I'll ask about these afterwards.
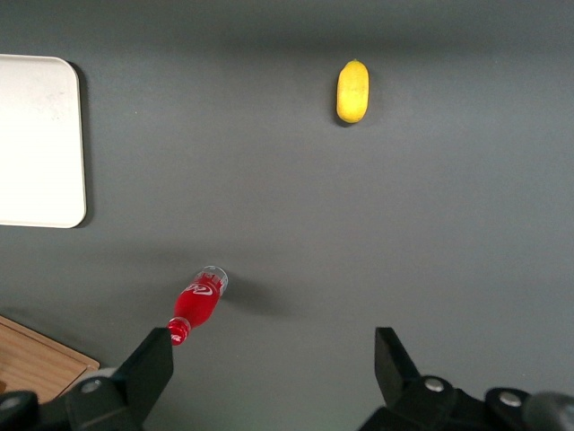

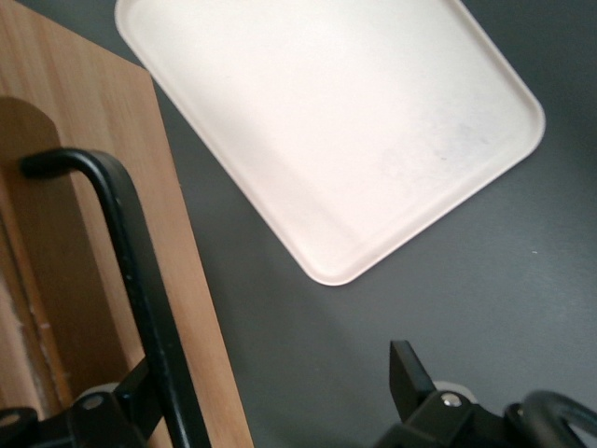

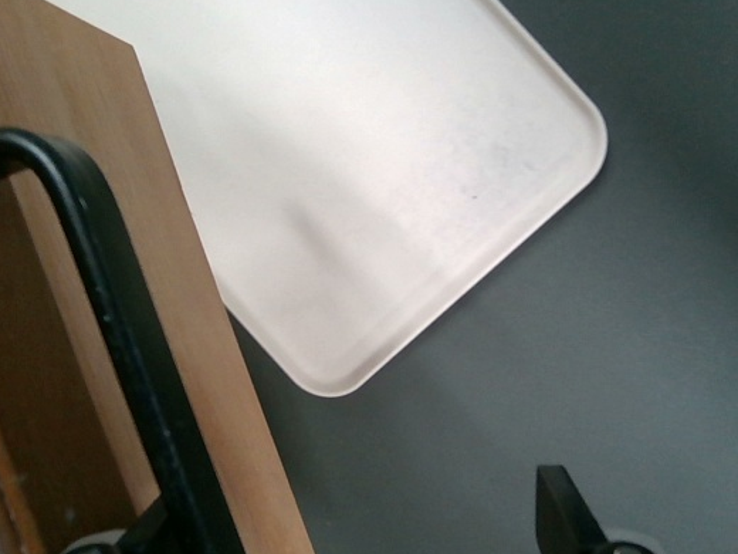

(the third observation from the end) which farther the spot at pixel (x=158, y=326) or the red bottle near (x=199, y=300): spot at pixel (x=158, y=326)
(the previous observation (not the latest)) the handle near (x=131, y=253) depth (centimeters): 11.4
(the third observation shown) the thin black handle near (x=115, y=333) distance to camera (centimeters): 11.4
